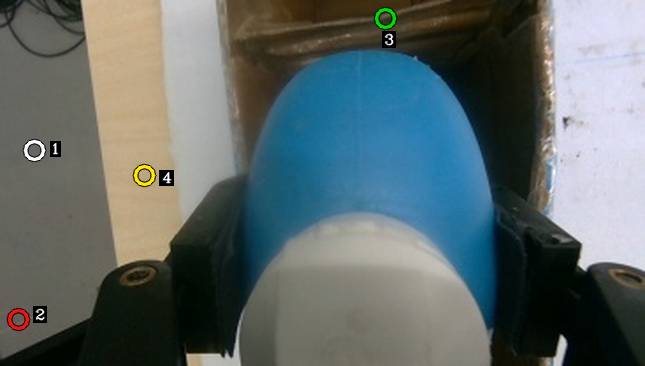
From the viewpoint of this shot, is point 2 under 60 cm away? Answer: no
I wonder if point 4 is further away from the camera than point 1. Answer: no
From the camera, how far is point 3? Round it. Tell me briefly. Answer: 13 cm, roughly.
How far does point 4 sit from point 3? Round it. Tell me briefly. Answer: Looks like 29 cm.
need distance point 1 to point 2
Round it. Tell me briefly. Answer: Just about 54 cm.
